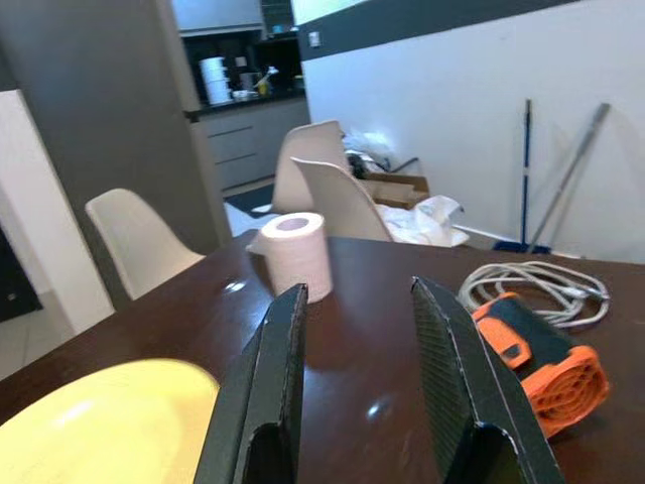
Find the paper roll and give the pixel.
(x=295, y=256)
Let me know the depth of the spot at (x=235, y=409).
That's 70 millimeters.
